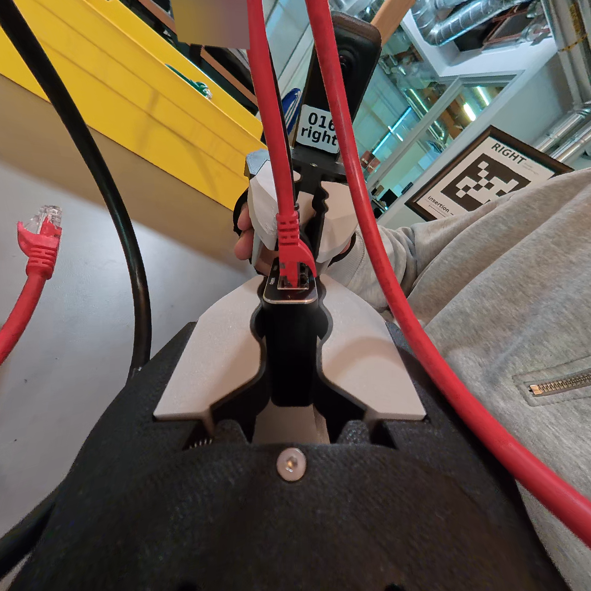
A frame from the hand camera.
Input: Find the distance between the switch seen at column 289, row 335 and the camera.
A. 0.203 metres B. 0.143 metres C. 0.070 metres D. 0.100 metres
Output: D. 0.100 metres
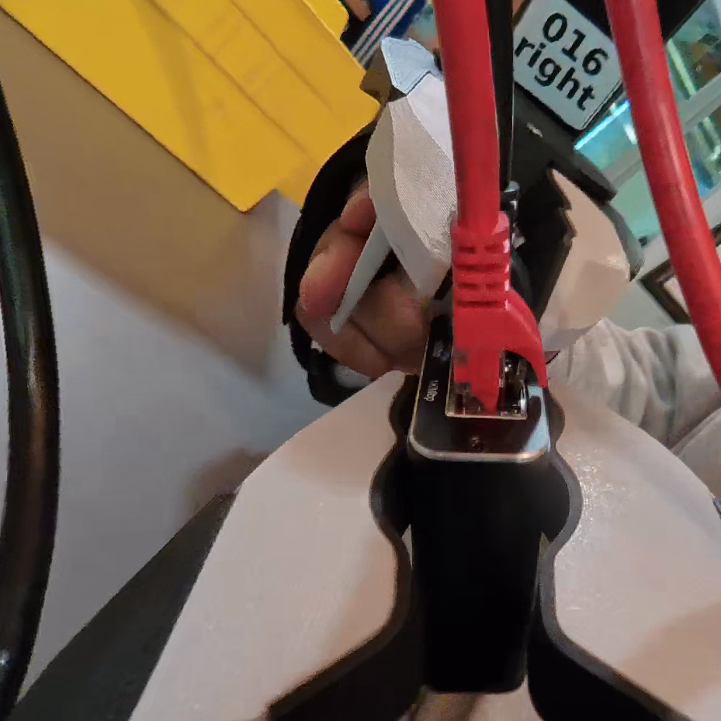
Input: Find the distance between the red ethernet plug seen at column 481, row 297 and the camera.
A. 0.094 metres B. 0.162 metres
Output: A. 0.094 metres
